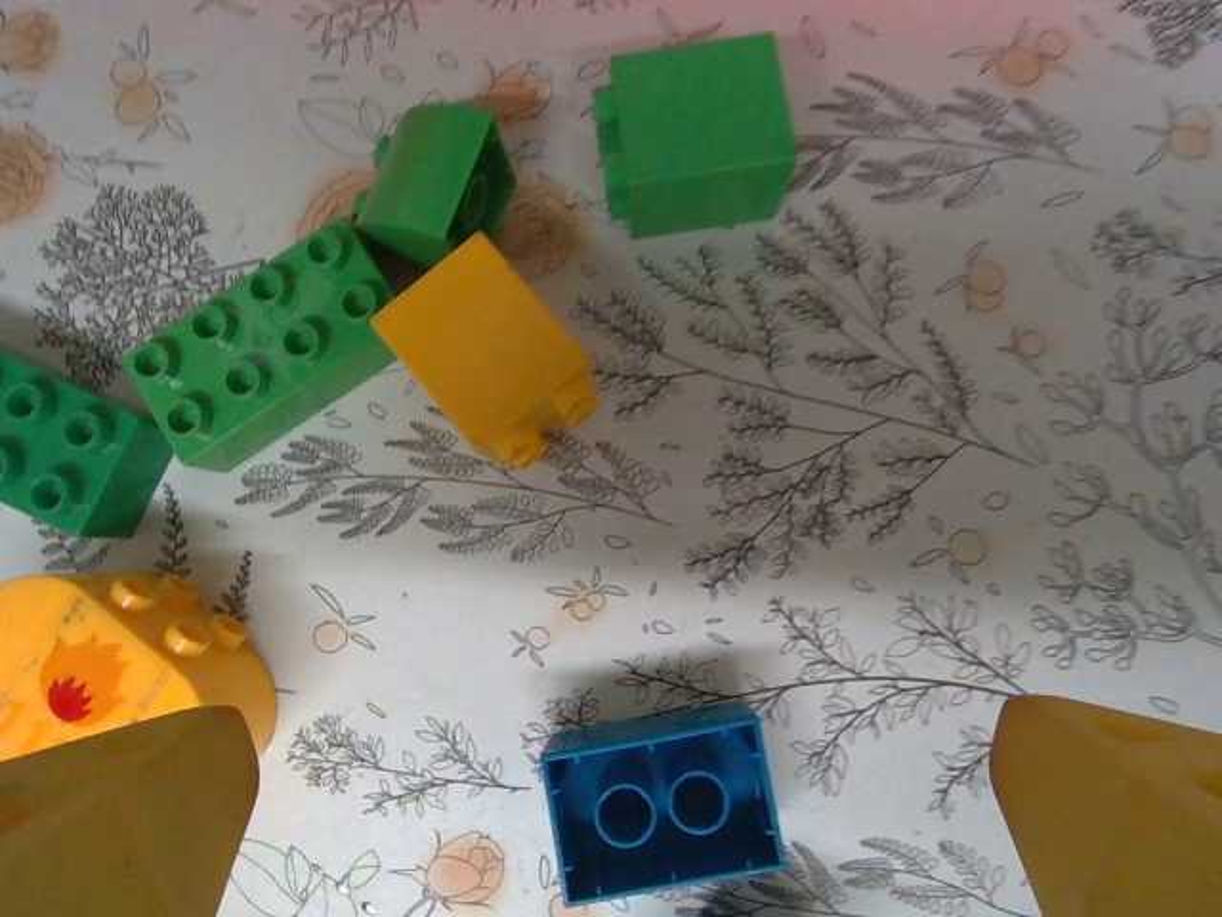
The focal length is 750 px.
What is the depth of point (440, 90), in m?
0.203
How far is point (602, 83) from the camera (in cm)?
20.1
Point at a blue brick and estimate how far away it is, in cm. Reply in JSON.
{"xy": [659, 805], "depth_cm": 16.5}
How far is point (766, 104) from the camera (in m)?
0.166
